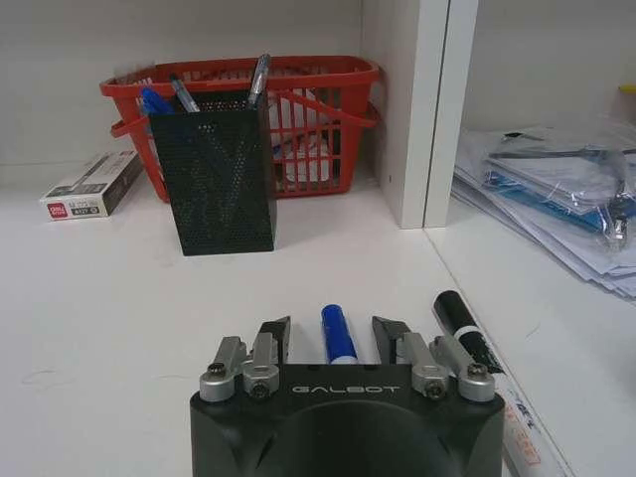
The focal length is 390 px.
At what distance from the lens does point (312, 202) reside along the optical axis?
0.38 meters

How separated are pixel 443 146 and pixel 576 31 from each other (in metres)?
0.34

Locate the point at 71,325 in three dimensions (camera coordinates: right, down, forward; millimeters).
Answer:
(-151, 52, 240)

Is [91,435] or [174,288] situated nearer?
[91,435]

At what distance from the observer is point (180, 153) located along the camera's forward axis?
25.8cm

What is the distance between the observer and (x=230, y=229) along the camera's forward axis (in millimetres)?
291

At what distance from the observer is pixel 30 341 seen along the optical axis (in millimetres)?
230

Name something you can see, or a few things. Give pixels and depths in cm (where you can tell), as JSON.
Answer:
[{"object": "black marker", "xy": [464, 330], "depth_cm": 20.3}, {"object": "small box", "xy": [91, 186], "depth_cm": 37.7}, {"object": "black mesh pen holder", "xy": [224, 178]}, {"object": "blue pen", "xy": [339, 335], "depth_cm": 20.1}, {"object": "red basket", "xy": [298, 110], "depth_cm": 33.2}]

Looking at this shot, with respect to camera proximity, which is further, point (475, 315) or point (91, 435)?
point (475, 315)

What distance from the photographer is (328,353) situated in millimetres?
194

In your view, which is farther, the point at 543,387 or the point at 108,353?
the point at 108,353

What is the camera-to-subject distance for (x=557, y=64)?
1.599 ft

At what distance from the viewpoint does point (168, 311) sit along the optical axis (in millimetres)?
249

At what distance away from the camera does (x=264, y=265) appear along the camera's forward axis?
0.945 feet

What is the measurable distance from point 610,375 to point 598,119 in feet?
1.55

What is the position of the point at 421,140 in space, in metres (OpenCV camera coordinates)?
(0.081, -0.075, 0.287)

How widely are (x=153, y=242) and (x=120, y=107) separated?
4.71 inches

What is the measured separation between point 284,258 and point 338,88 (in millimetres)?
152
